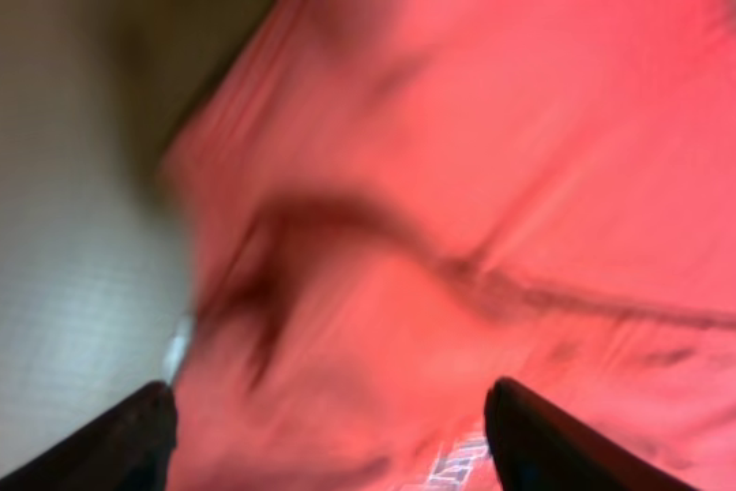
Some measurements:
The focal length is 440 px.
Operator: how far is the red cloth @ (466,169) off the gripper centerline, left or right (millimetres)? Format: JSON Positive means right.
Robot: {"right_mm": 69}
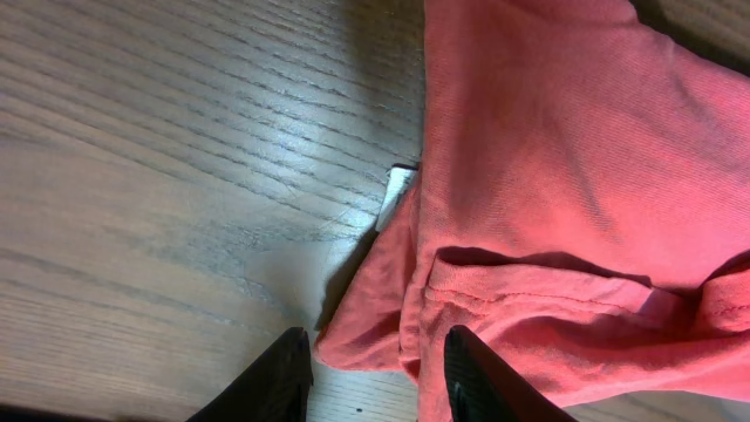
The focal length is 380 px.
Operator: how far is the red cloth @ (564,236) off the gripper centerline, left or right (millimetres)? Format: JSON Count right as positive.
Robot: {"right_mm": 71}
